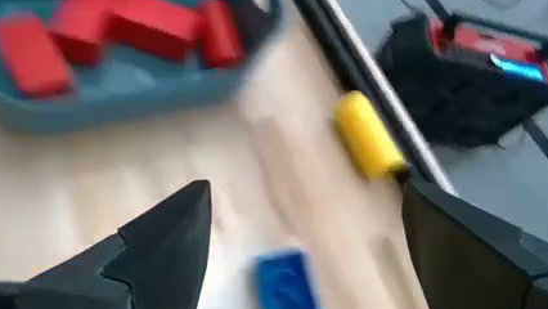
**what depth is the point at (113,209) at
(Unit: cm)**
Somewhere near 26.5 cm.

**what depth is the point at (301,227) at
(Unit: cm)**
Somewhere near 29.3 cm.

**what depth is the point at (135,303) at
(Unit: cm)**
Somewhere near 6.3 cm.

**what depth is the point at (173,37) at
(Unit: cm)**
Somewhere near 30.1 cm.

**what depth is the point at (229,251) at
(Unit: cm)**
Somewhere near 27.2 cm.

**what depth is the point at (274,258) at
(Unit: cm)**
Somewhere near 25.6 cm.

